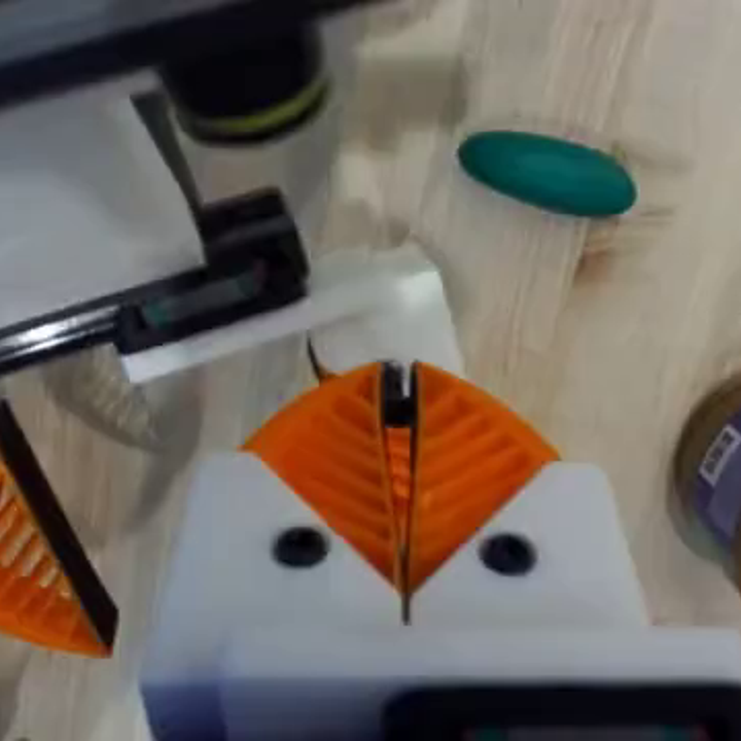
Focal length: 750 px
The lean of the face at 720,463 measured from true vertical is 6 deg.
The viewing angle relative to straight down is 22 deg.
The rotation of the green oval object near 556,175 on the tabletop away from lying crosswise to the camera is 17 deg.
